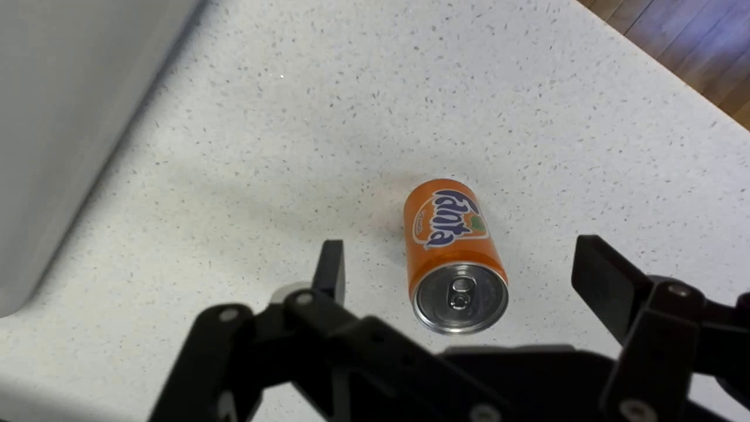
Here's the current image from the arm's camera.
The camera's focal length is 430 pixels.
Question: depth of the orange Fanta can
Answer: In camera coordinates, the orange Fanta can has a depth of 24 cm.

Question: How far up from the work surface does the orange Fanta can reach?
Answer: As it sits, the orange Fanta can is 11 cm tall.

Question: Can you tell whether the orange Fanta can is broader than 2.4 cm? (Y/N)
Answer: Y.

